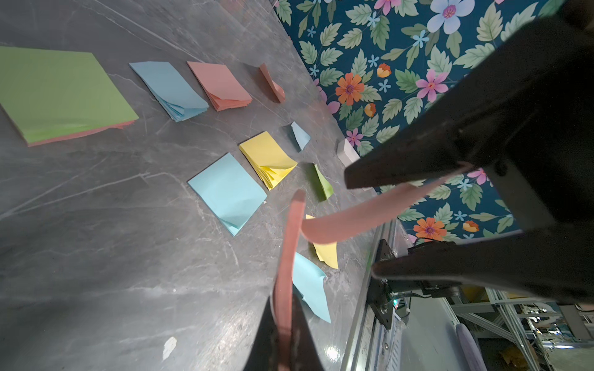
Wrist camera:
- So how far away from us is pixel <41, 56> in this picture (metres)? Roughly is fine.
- It's about 0.17 m away.
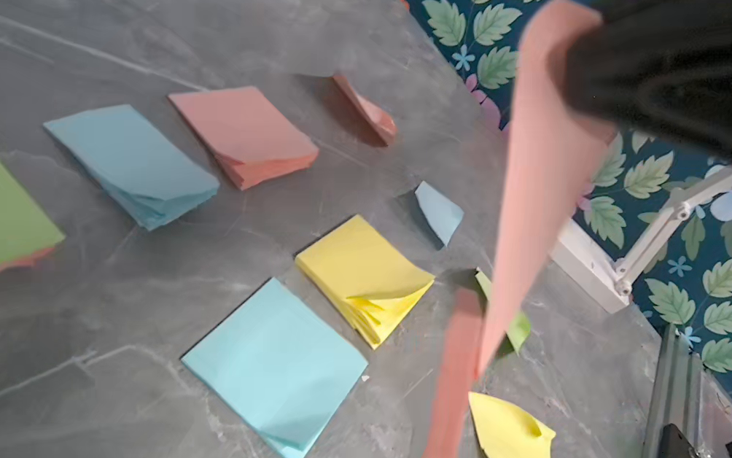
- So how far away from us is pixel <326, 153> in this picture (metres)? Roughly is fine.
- It's about 0.42 m away.
